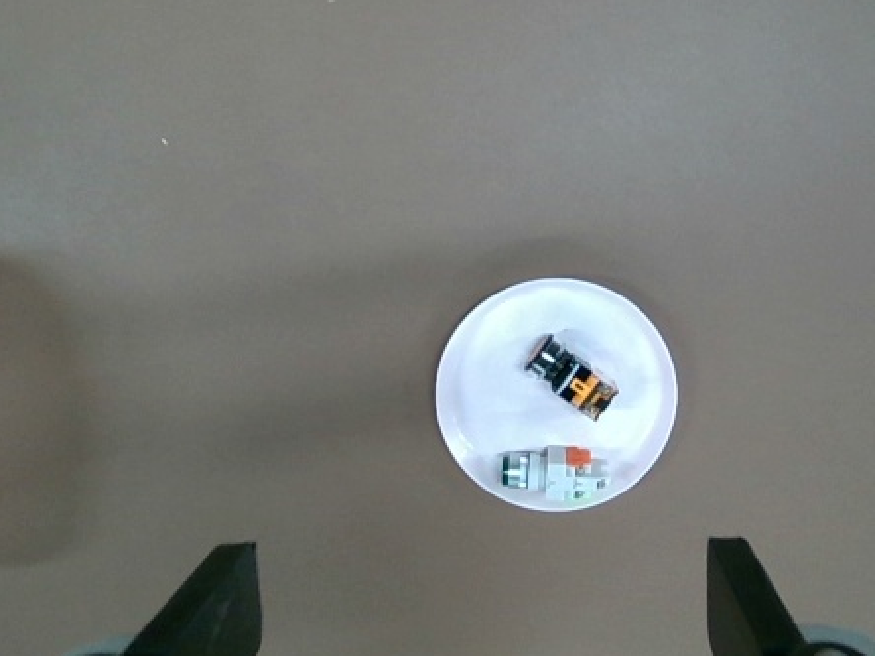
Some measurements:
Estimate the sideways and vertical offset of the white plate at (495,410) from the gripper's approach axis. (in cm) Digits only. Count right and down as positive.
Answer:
[-1.4, 9.7]
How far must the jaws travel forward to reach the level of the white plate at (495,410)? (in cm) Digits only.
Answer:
43.3
